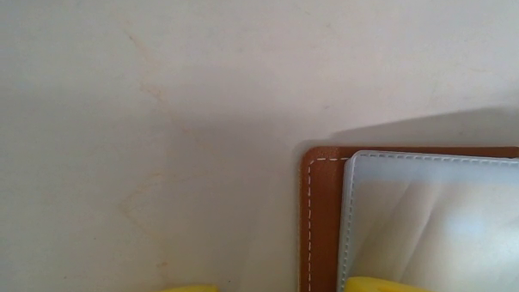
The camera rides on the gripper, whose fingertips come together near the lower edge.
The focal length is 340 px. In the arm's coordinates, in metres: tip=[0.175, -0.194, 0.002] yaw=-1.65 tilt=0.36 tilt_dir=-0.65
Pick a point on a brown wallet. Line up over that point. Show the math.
Brown wallet: at (321, 166)
Where the gripper would land: (281, 289)
Error right in the picture ≈ 0.008 m
Error up in the picture ≈ 0.036 m
Picture right, in the arm's axes = (cos(yaw), sin(yaw)) = (cos(-1.65), sin(-1.65)) = (-0.079, -0.997)
Picture up, in the arm's axes = (-sin(yaw), cos(yaw)) = (0.997, -0.079)
Move = error right × picture right + error up × picture up = 0.008 × (-0.079, -0.997) + 0.036 × (0.997, -0.079) = (0.035, -0.011) m
New position = tip + move = (0.175, -0.194) + (0.035, -0.011) = (0.210, -0.205) m
Length of the move = √(0.035² + (-0.011)²) = 0.037 m
Lined up already (within 0.02 m)? 0.037 ≥ 0.02, so no
